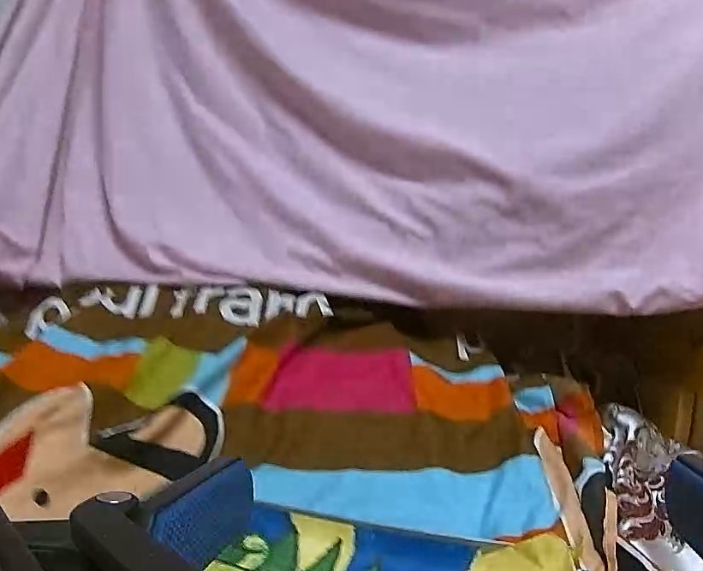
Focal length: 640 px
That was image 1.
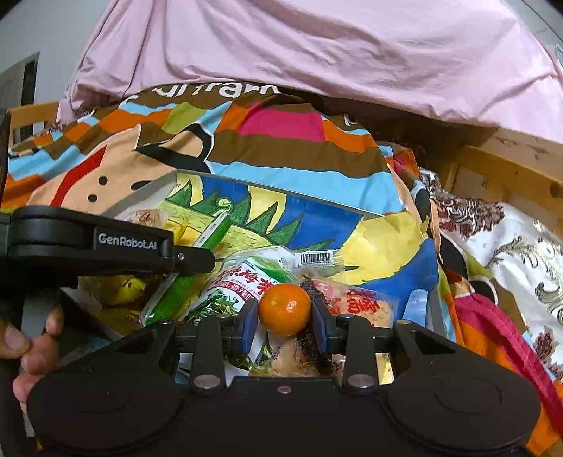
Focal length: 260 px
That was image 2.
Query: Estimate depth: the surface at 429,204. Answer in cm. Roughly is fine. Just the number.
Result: 33
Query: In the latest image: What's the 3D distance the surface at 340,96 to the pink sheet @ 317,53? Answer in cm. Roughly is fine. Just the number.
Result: 11
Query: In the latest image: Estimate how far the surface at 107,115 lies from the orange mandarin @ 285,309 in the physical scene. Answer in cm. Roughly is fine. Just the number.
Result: 50
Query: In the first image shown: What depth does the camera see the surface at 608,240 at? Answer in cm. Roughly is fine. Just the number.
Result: 66
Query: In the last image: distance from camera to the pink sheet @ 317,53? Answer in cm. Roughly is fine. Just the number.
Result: 46
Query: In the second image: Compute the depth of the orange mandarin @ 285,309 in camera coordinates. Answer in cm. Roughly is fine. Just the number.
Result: 13
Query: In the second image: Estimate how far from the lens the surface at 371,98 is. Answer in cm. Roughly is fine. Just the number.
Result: 46
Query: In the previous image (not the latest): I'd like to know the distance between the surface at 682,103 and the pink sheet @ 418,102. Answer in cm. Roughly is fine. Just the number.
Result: 31
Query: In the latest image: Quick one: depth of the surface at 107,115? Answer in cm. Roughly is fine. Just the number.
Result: 38
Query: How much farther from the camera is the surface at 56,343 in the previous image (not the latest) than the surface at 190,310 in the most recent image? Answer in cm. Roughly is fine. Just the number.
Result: 45
